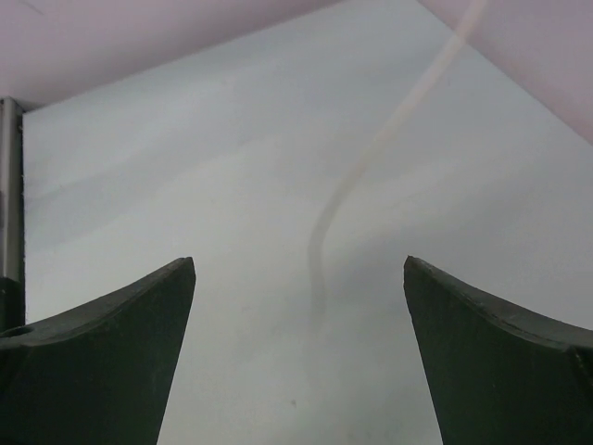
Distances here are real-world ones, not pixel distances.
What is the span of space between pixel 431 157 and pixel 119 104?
0.493 m

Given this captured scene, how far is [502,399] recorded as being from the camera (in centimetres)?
7.7

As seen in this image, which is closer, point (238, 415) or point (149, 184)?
point (238, 415)

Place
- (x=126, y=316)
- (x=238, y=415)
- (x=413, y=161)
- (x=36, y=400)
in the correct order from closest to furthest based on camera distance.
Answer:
(x=36, y=400)
(x=126, y=316)
(x=238, y=415)
(x=413, y=161)

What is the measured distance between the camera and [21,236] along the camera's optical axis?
0.470 meters

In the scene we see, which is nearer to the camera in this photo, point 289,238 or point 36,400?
point 36,400

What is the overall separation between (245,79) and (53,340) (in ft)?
1.896

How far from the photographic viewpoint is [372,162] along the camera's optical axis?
470 millimetres

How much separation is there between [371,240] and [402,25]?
1.383 feet

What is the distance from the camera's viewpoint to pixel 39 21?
0.557 metres

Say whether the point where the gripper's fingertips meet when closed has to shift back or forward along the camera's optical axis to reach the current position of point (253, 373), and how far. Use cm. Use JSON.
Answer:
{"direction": "forward", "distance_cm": 20.3}

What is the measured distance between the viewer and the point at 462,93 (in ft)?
1.696

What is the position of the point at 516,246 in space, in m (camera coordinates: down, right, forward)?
(0.023, 0.234, 0.389)

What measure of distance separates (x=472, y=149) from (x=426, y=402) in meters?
0.311

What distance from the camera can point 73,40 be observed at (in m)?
0.592

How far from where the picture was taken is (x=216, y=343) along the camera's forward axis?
0.371 meters

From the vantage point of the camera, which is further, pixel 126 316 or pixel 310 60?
pixel 310 60

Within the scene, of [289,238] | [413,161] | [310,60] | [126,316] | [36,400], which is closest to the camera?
[36,400]

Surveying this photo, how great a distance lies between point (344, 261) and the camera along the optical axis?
0.403 meters

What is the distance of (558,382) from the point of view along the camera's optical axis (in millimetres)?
61

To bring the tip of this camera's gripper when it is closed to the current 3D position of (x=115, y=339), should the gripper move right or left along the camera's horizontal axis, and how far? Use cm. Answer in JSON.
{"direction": "left", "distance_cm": 4.4}

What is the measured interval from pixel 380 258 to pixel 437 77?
0.316 metres

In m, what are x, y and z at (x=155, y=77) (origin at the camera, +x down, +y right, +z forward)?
(-0.253, -0.250, 0.616)

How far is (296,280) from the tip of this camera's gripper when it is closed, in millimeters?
252

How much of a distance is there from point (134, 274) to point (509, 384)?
0.423 metres

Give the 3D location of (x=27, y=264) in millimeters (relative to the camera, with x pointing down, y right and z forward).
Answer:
(49, -342, 448)

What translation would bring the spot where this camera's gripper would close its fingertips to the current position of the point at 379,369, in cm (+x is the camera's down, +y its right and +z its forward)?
(11.9, 7.6, 19.2)
